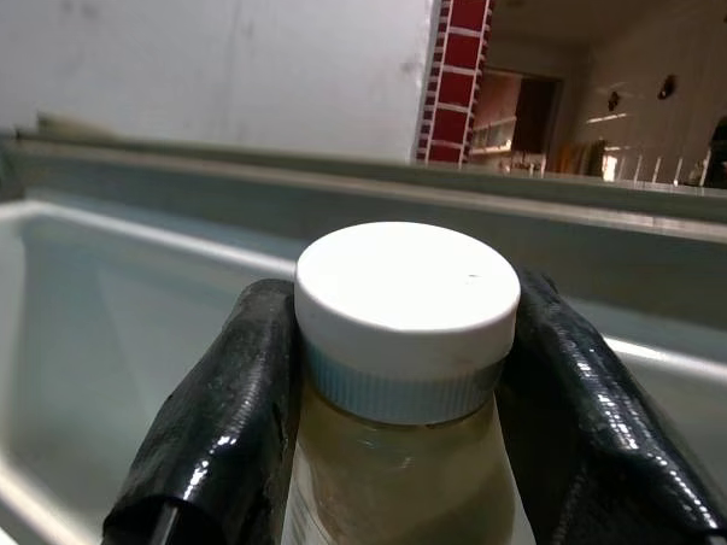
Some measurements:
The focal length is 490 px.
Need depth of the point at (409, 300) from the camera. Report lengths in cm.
Roughly 7.2 cm from the viewpoint.

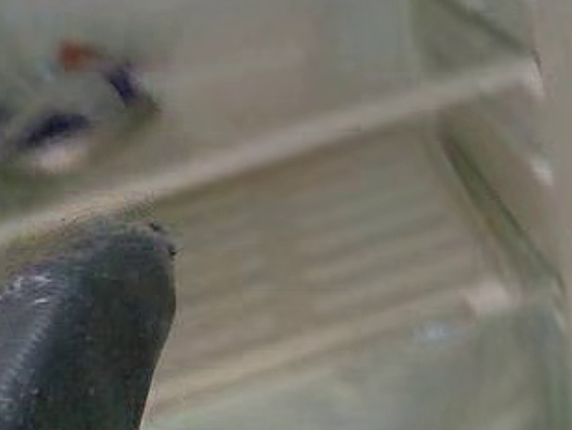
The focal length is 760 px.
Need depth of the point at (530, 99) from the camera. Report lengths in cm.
Roughly 45.8 cm from the viewpoint.

